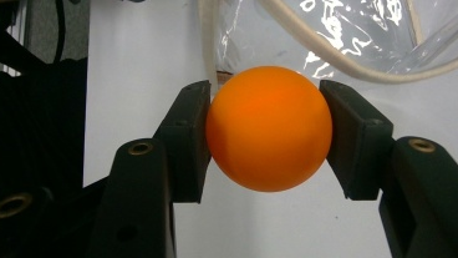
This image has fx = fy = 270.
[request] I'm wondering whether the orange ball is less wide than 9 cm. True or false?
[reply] true
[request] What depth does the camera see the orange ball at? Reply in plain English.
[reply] Looking through the camera, the orange ball is about 8.5 cm away.
